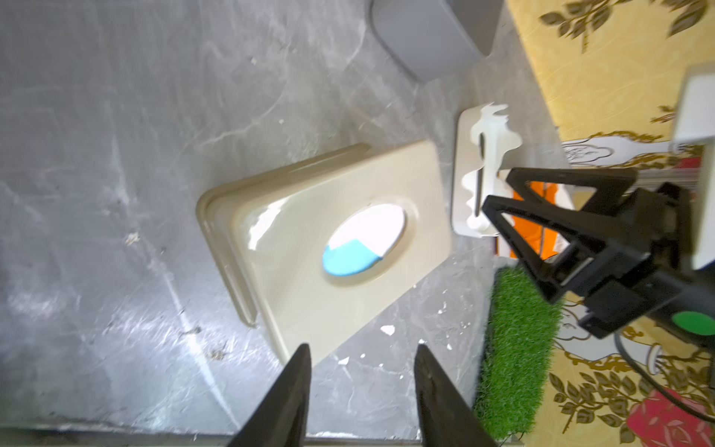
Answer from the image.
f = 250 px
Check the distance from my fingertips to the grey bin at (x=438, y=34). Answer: 281 mm
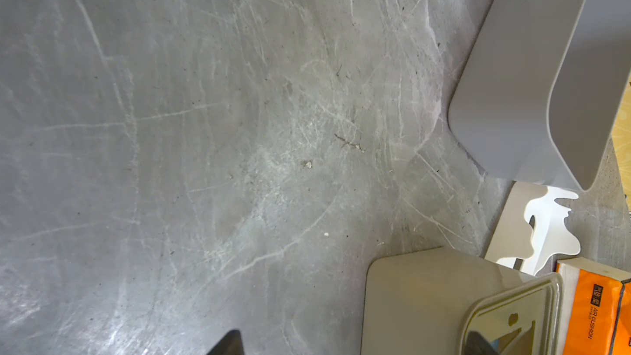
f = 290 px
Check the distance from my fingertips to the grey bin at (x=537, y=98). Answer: 197 mm
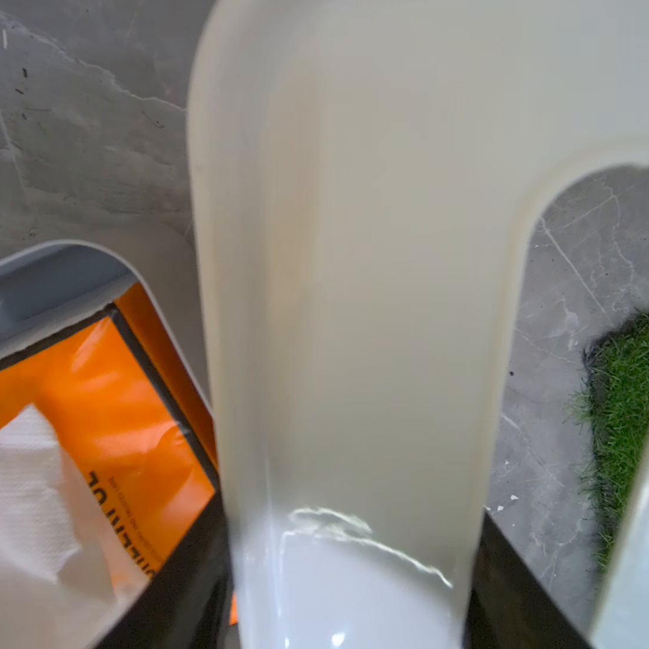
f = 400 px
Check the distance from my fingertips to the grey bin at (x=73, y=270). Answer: 195 mm
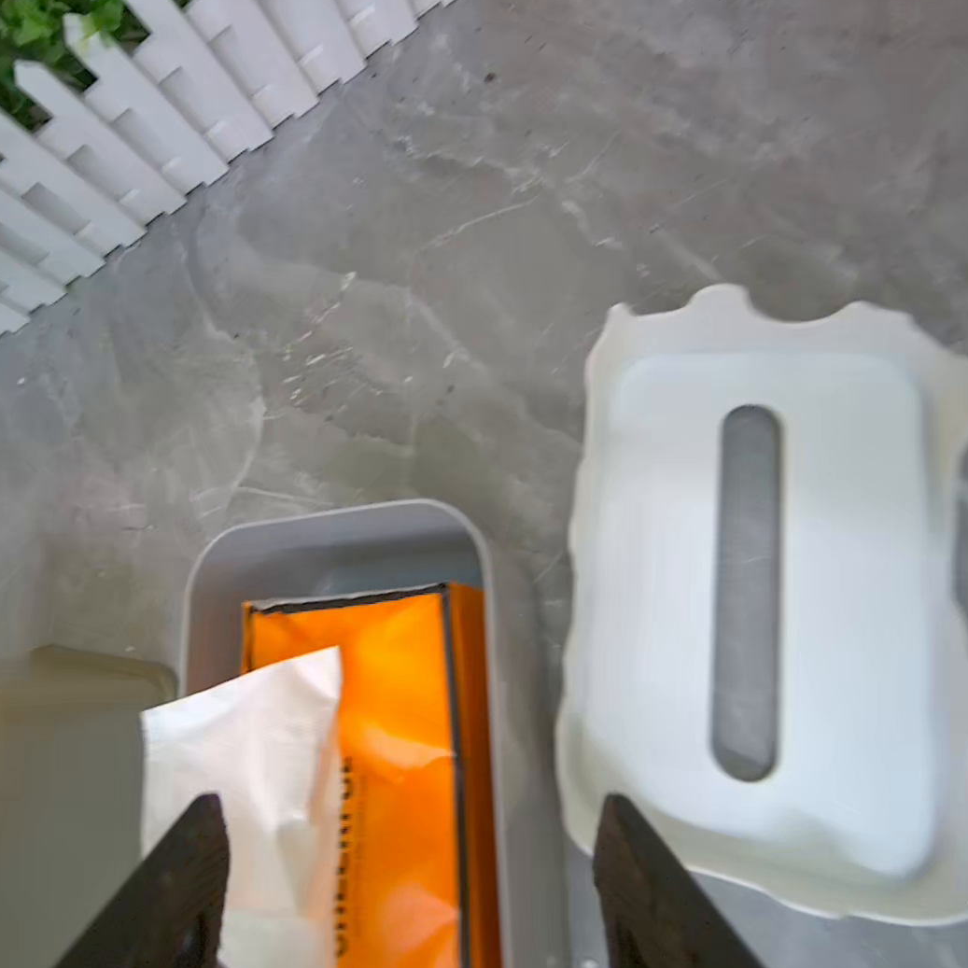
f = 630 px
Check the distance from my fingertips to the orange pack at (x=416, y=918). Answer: 121 mm
